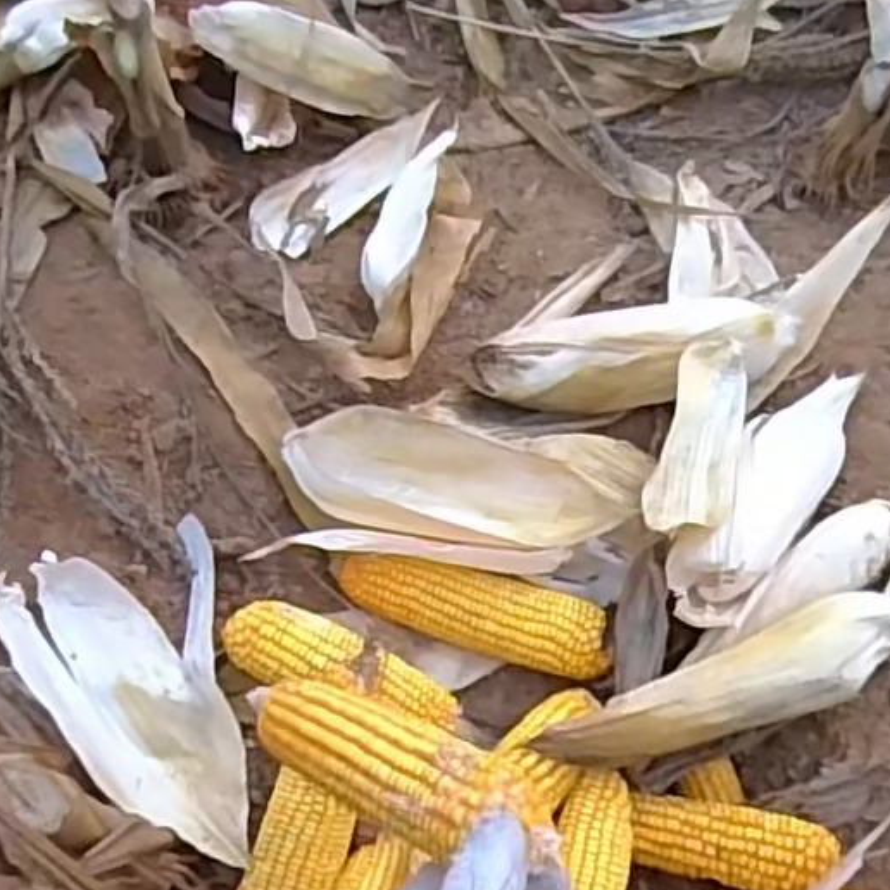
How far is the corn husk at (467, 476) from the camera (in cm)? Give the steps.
Opposite edges: (282, 453), (640, 505)
Real span ≈ 25.6 cm
Span in pixels = √((640 − 282)² + (505 − 453)²) = 362 px
Focal length ≈ 1070 px
Depth = focal length × real span / span in pixels = 1070 × 25.6 / 362 = 75.7 cm
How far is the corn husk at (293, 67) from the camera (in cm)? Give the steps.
Opposite edges: (188, 20), (428, 100)
Real span ≈ 22.0 cm
Span in pixels = √((428 − 188)² + (100 − 20)²) = 253 px
Depth = focal length × real span / span in pixels = 1070 × 22.0 / 253 = 93.0 cm
